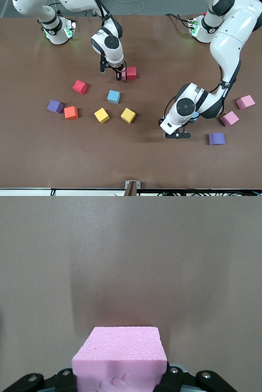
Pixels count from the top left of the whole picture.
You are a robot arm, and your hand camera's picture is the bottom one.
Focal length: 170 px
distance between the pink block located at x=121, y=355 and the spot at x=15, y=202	16 cm
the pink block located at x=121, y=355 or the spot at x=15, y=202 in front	The pink block located at x=121, y=355
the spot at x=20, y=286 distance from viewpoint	16 cm
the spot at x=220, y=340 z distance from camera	17 cm
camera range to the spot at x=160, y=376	10 cm
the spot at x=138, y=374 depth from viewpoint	10 cm
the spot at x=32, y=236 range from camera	15 cm
